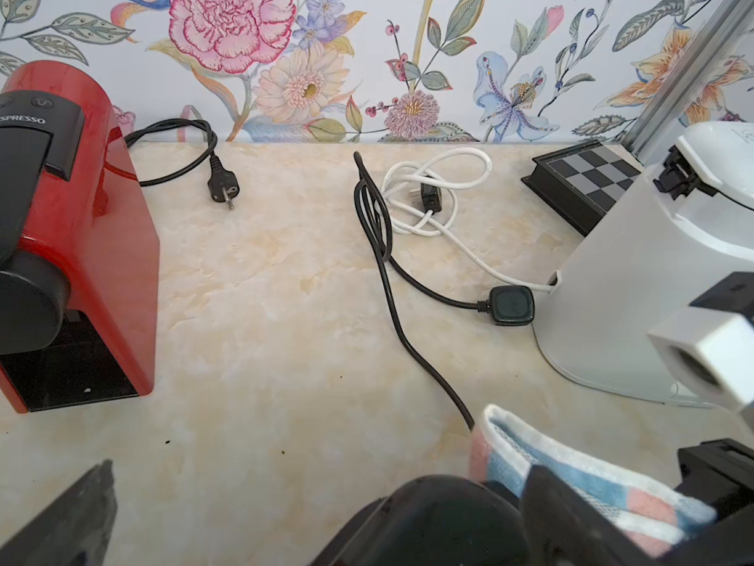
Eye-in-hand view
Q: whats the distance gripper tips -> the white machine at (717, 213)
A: 35.3 cm
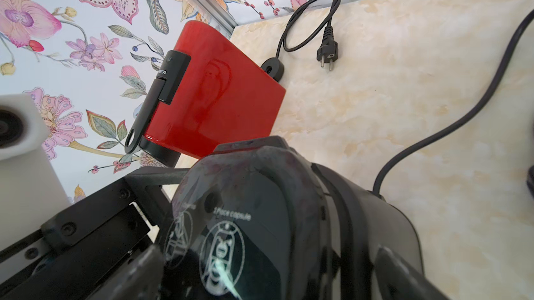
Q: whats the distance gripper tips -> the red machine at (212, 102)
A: 28.5 cm
